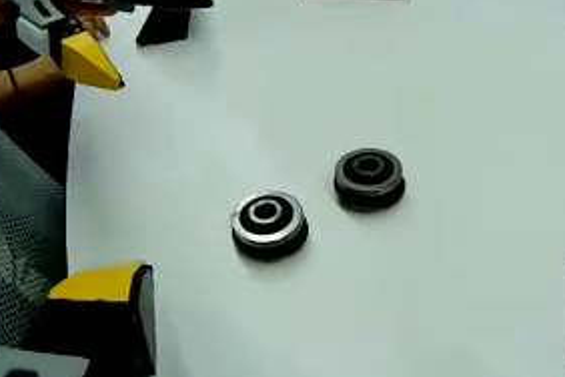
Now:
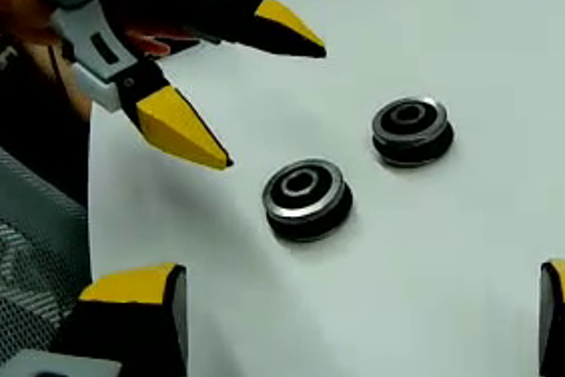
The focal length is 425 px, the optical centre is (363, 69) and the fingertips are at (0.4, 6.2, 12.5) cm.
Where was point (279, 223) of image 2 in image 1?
[243, 243]
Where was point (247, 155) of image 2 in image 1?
[219, 169]
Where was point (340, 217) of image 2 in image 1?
[297, 246]
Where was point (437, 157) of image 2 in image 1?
[390, 206]
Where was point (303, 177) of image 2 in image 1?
[269, 207]
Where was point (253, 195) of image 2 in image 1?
[222, 211]
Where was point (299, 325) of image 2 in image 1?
[255, 340]
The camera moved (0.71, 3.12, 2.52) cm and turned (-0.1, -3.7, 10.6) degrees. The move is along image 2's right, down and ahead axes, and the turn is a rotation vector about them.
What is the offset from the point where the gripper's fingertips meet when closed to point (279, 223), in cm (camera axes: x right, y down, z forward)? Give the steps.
Match in image 1: (243, 243)
Lens distortion: too large to triangulate
Depth ≈ 18.8 cm
Right of the camera ≈ -3.9 cm
Down from the camera ≈ 7.3 cm
From the fingertips = (right, down, depth) - fingertips = (-3.9, 7.3, 18.8) - (0.4, 6.2, 12.5) = (-4.3, 1.1, 6.3) cm
Between the fingers? no
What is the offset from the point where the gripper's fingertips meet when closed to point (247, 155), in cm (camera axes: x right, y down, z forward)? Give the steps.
Match in image 1: (219, 169)
Lens distortion: too large to triangulate
Depth ≈ 26.7 cm
Right of the camera ≈ -7.6 cm
Down from the camera ≈ 5.6 cm
From the fingertips = (right, down, depth) - fingertips = (-7.6, 5.6, 26.7) - (0.4, 6.2, 12.5) = (-8.0, -0.6, 14.2) cm
Between the fingers? no
